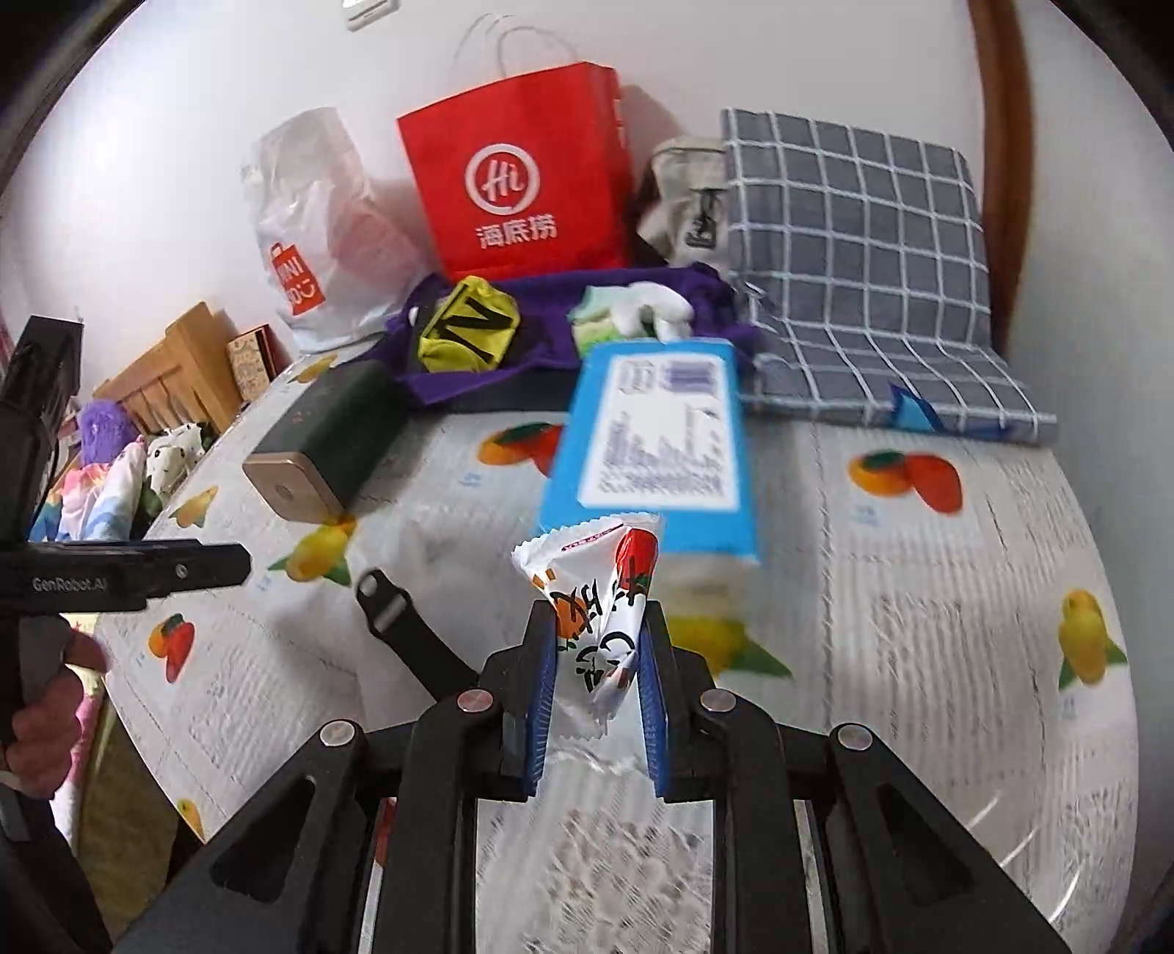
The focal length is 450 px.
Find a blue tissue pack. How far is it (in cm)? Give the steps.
Location: (661, 448)
Edges: (550, 478), (749, 478)
Apparent size = 749 - 550 = 199 px
Real size ≈ 8.5 cm
Depth = focal length × real size / apparent size = 450 × 8.5 / 199 = 19.2 cm
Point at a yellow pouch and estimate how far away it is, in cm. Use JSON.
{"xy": [470, 331], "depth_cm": 37.1}
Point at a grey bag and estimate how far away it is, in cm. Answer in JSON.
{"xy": [683, 199], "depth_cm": 38.5}
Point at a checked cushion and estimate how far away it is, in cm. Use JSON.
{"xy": [866, 257], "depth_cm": 30.6}
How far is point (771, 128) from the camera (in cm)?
27.8
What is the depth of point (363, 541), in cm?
27.0
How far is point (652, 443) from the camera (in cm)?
20.1
